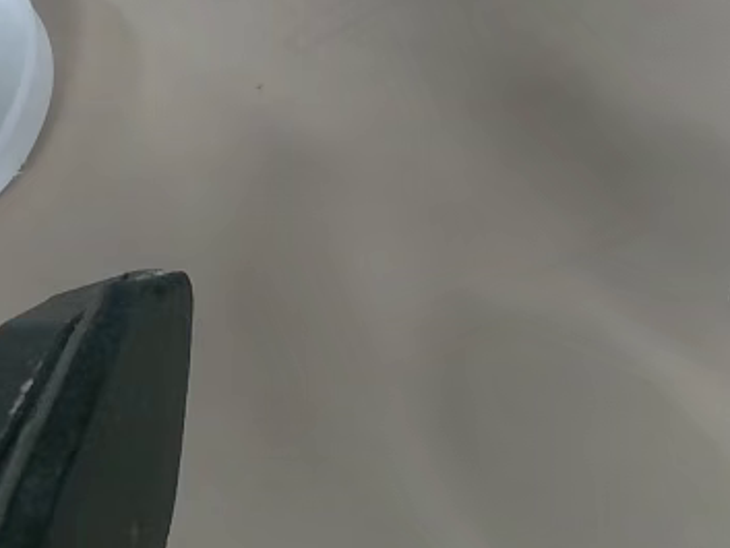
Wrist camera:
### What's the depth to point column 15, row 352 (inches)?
2.8 in

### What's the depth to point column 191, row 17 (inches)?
6.4 in

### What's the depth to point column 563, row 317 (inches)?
5.0 in

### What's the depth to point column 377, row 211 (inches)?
5.5 in

